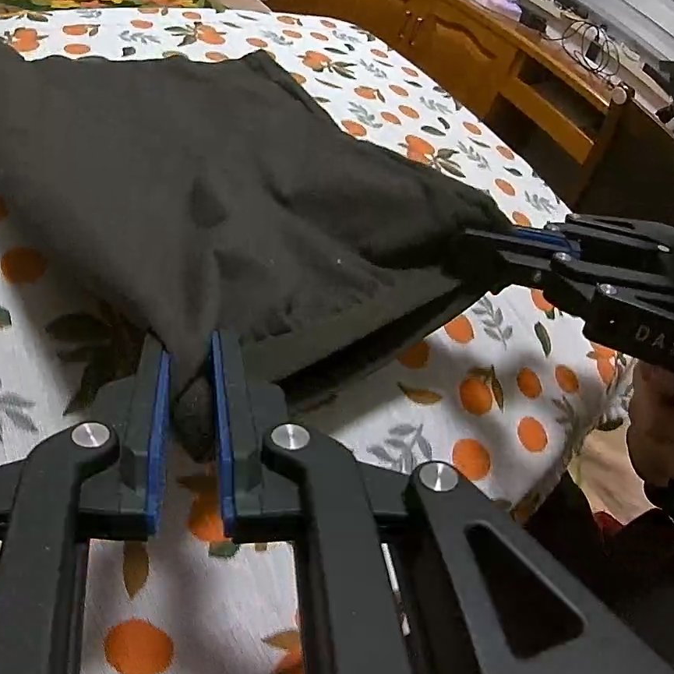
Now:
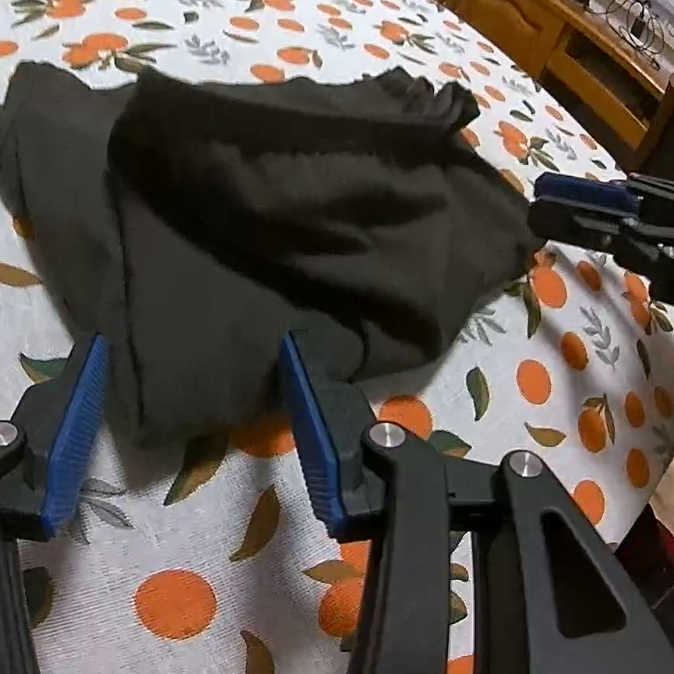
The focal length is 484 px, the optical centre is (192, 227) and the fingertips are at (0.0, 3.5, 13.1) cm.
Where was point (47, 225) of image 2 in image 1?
out of view
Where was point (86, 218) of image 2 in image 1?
[31, 207]
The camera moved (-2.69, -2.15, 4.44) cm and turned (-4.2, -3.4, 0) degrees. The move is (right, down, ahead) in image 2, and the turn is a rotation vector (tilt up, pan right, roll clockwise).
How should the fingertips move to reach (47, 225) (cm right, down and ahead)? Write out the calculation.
Match in image 1: out of view, so can't triangulate
Depth by eye ≈ 15.2 cm
Right of the camera ≈ -4.7 cm
Down from the camera ≈ -0.1 cm
Offset = (right, down, depth) − fingertips = (-4.7, -0.1, 15.2) − (0.0, 3.5, 13.1) = (-4.7, -3.6, 2.1) cm
Is that point where the fingertips would close? no
